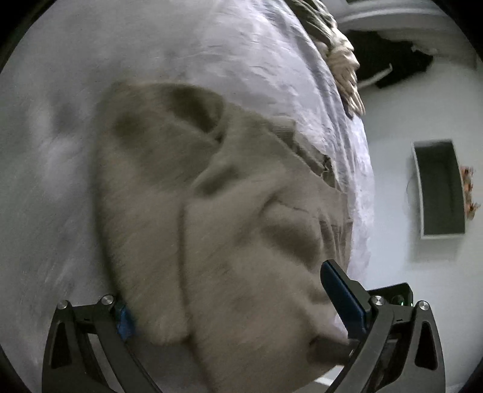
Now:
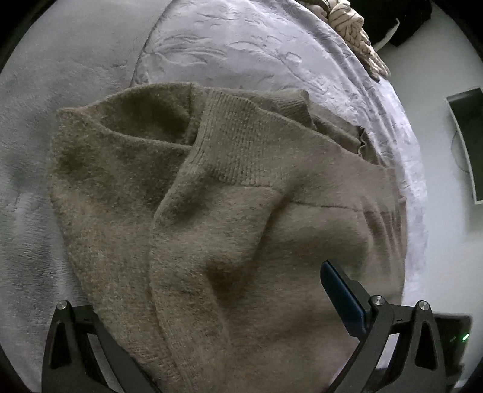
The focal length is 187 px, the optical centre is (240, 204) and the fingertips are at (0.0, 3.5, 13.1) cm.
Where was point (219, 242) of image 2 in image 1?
[229, 219]
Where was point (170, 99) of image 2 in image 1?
[206, 102]
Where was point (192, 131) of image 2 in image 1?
[219, 133]
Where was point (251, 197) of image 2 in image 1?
[252, 191]
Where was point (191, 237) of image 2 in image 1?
[212, 210]
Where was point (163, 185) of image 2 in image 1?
[193, 166]
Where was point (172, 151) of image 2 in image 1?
[203, 142]
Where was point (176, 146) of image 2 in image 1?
[206, 139]
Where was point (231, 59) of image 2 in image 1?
[249, 81]
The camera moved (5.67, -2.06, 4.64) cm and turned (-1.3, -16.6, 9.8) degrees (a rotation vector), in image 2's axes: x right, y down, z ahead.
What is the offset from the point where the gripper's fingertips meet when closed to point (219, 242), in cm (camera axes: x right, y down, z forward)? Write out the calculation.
Match in image 1: (229, 219)
Lens distortion: small
Corrected for the turn = (229, 219) rotated by (1.3, 16.6, -9.8) degrees = (286, 212)
Disparity in x = 286 − 219 = 67 px
Pixels from centre = 286 − 240 = 46 px
Depth = (focal length × move right − pixels from centre × move ahead) / disparity = (187 × 5.67 − 46 × 4.64) / 67 = (1060.29 − 213.44) / 67 = 846.85 / 67 = 12.6 cm
Right of the camera = (x − centre x) × depth / focal length = (219 − 240) × 12.6 / 187 = -1.4 cm
Down from the camera = (y − centre y) × depth / focal length = (242 − 204) × 12.6 / 187 = 2.6 cm
From the fingertips = (right, down, depth) − fingertips = (-1.4, 2.6, 12.6) − (0.0, 3.5, 13.1) = (-1.4, -0.9, -0.5) cm
Would the fingertips close on that exact spot? yes
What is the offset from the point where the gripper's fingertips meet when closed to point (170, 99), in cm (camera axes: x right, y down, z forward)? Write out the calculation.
Match in image 1: (206, 102)
Lens distortion: too large to triangulate
Depth ≈ 12.2 cm
Right of the camera ≈ -5.6 cm
Down from the camera ≈ -8.2 cm
From the fingertips = (right, down, depth) − fingertips = (-5.6, -8.2, 12.2) − (0.0, 3.5, 13.1) = (-5.6, -11.7, -0.9) cm
Would the fingertips close on that exact spot? no
